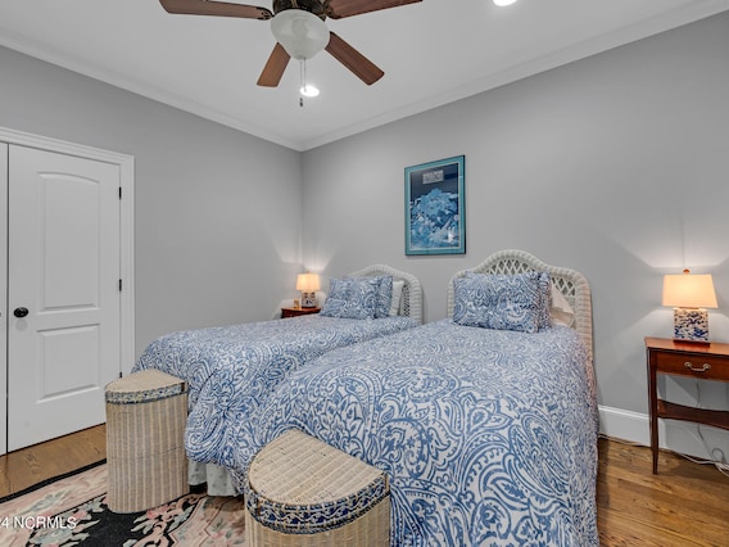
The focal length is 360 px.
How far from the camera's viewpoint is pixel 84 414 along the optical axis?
9.63 feet

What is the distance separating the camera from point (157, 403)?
1888mm

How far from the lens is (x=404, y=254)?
373cm

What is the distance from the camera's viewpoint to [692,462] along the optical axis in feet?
7.29

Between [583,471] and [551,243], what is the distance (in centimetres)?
192

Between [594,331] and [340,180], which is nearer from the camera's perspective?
[594,331]

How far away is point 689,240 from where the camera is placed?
7.55 ft

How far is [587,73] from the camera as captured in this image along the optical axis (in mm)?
2677

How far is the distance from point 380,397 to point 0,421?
2.88 metres

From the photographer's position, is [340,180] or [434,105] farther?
[340,180]

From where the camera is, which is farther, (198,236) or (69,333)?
(198,236)

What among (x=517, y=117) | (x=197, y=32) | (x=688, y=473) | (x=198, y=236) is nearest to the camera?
(x=688, y=473)

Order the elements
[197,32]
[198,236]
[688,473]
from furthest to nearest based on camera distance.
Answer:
[198,236]
[197,32]
[688,473]

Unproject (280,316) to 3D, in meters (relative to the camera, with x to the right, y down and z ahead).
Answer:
(-1.01, 0.52, 4.42)

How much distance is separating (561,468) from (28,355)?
11.2ft

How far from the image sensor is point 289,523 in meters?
1.02

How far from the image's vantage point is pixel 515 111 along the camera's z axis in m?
3.01

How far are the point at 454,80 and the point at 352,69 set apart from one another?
129cm

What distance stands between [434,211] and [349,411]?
2523 mm

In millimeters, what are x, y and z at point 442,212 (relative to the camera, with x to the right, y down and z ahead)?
(744, -581, 3437)

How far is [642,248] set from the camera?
8.07 feet

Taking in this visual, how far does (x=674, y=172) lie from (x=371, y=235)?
260 centimetres

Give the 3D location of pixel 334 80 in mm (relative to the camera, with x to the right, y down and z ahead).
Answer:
(-255, -1664, 3131)
